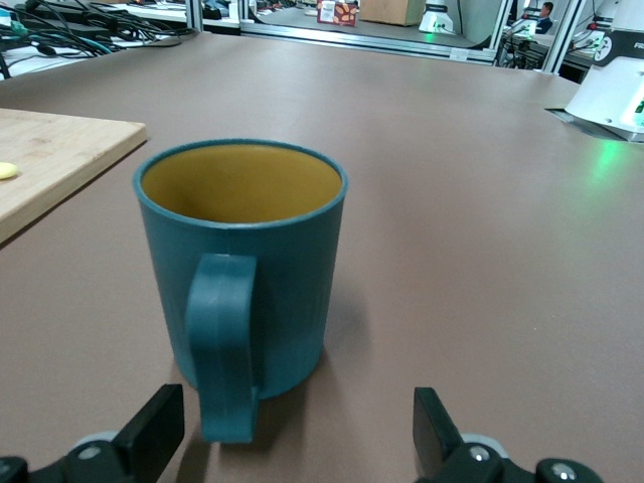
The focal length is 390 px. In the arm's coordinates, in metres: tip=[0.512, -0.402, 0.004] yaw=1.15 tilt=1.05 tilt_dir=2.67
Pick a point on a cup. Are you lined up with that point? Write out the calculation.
Cup: pixel (243, 261)
Spot straight below the gripper: (299, 409)
Gap right in the image ≈ -0.020 m
Gap up in the image ≈ -0.001 m
Image right, in the arm's axes = (cos(yaw), sin(yaw)) = (cos(1.15), sin(1.15)) = (0.408, 0.913)
Image up, in the arm's axes = (-sin(yaw), cos(yaw)) = (-0.913, 0.408)
Move = gap right × image right + gap up × image up = -0.020 × (0.408, 0.913) + (-0.001) × (-0.913, 0.408) = (-0.007, -0.019) m
Goal = tip + move = (0.512, -0.402) + (-0.007, -0.019) = (0.505, -0.421) m
Length of the move = √((-0.007)² + (-0.019)²) = 0.02025 m
Lined up (within 0.02 m)? 0.02025 ≥ 0.02, so no
